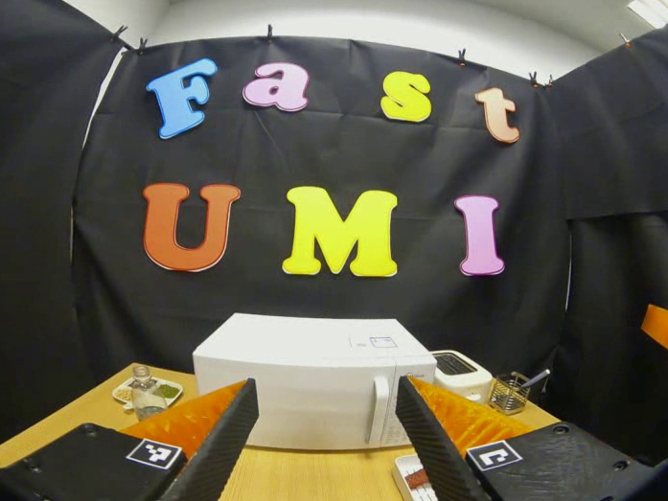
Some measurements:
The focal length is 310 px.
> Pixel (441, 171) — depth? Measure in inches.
37.1 inches
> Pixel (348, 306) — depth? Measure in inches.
35.7 inches
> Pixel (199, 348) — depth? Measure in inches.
17.5 inches
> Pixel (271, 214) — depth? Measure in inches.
35.1 inches
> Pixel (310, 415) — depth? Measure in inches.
17.4 inches
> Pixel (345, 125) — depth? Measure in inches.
36.5 inches
